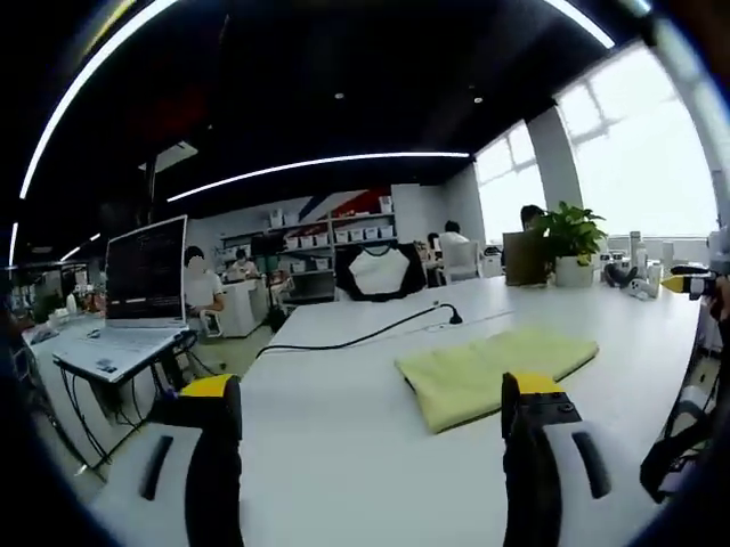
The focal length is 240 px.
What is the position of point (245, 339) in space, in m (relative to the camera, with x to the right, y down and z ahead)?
(-1.797, 0.965, 2.947)

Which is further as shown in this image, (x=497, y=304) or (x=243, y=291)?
(x=243, y=291)

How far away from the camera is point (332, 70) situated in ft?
5.627

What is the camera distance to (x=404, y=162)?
180.49 inches

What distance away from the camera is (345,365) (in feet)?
1.538

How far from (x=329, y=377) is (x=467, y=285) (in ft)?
3.137

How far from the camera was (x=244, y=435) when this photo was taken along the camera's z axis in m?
0.237

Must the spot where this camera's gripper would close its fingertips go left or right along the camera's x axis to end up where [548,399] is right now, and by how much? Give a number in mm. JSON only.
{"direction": "right", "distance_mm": 73}

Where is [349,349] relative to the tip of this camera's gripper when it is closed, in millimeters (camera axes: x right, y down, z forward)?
(-54, 138, 429)

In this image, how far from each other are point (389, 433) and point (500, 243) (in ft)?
13.721

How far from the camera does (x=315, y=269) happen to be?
5163 mm

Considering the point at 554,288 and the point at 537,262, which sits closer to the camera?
the point at 554,288

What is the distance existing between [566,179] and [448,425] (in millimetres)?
3032

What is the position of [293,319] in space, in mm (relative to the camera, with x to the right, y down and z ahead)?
(-313, 193, 897)

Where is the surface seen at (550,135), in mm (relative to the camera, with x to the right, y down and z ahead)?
(2180, -1670, 1977)

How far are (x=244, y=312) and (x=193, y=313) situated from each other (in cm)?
156.4

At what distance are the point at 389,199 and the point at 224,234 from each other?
161.71 inches

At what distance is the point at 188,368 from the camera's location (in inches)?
60.14

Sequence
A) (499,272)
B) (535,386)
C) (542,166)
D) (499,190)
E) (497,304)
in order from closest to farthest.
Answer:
1. (535,386)
2. (497,304)
3. (542,166)
4. (499,272)
5. (499,190)

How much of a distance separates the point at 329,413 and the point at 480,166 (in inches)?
185.40

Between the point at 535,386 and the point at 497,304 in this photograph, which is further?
the point at 497,304

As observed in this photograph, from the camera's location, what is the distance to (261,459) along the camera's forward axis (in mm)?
196

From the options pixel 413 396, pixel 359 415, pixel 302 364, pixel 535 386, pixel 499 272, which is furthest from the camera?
pixel 499 272

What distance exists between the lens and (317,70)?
65.94 inches

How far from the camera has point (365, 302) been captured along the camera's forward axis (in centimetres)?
109.2

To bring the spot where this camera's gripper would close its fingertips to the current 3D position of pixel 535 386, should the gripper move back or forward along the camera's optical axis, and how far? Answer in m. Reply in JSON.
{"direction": "back", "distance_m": 0.047}

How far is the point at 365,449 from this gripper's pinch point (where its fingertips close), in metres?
0.188
